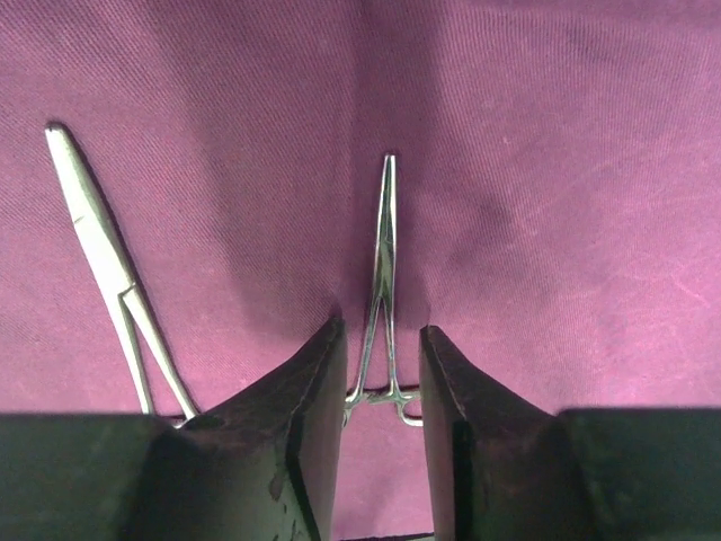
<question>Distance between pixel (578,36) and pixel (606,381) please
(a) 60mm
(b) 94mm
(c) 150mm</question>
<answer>c</answer>
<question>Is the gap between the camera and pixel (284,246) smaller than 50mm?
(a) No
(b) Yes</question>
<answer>a</answer>
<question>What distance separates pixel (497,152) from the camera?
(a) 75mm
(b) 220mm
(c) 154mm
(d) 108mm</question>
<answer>d</answer>
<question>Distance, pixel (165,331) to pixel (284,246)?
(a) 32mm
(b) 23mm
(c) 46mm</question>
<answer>c</answer>
